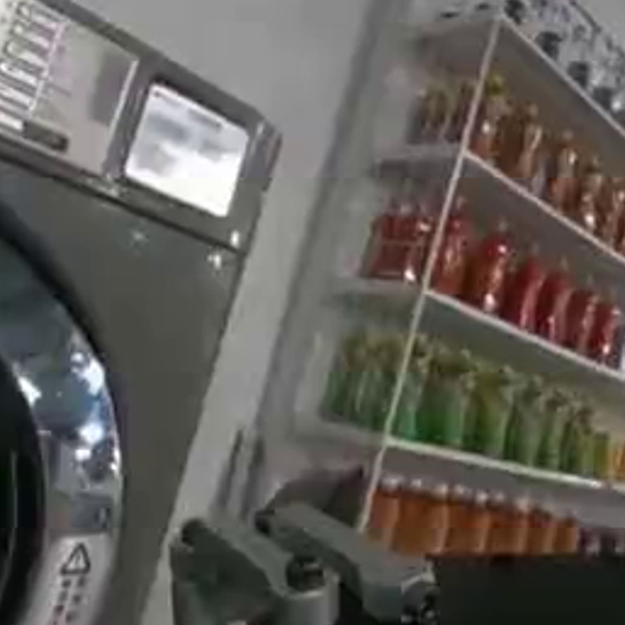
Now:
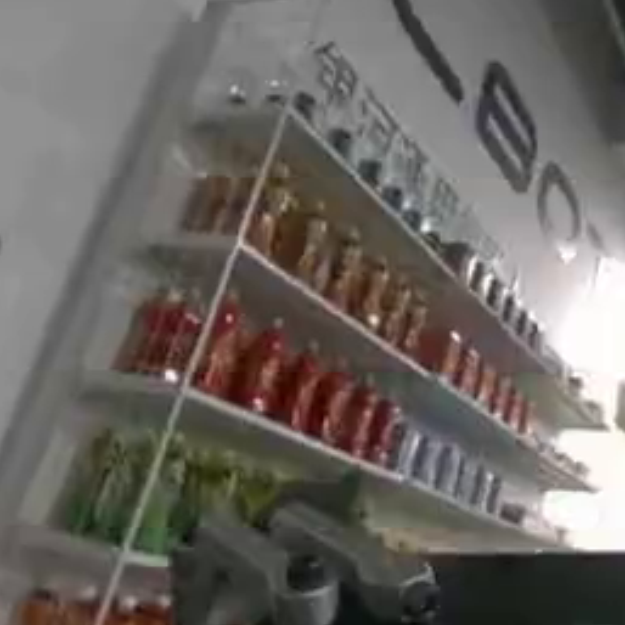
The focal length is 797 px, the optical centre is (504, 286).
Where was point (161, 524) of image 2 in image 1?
[412, 413]
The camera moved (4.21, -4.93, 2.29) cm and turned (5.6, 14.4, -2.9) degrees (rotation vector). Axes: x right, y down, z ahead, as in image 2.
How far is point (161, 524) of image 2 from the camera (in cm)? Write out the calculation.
Match in image 1: (412, 413)
Lens distortion: small
With the camera's turn undone = (412, 413) rotated by (-5.6, -14.4, 2.9) degrees = (185, 495)
Disparity in y = 495 - 524 = -29 px
Pixels from centre = 495 - 286 = 209 px
Depth = (focal length * move down - pixels from centre * move ahead) / disparity = (797 * (-4.93) - 209 * 2.29) / (-29) = (-3929.21 - 478.61) / (-29) = -4407.82 / (-29) = 152.0 cm
